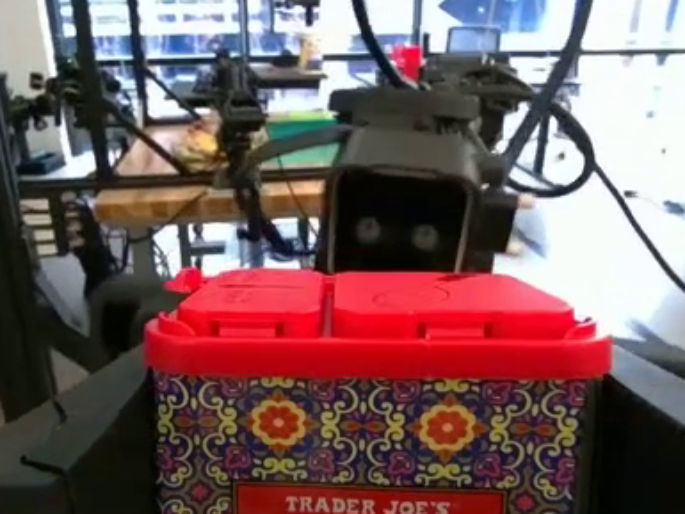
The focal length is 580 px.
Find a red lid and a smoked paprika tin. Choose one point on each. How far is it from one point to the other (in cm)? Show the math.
Red lid: pixel (269, 322), depth: about 8.0 cm
Smoked paprika tin: pixel (376, 395), depth: about 7.5 cm
Offset across the image: about 1.7 cm
Depth offset = 8.0 - 7.5 = 0.5 cm
Distance = sqrt(offset across the image^2 + depth offset^2) = sqrt(1.7^2 + 0.5^2) = 1.8 cm
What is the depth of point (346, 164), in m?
0.18
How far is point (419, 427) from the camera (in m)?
0.08
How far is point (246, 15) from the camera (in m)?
3.61
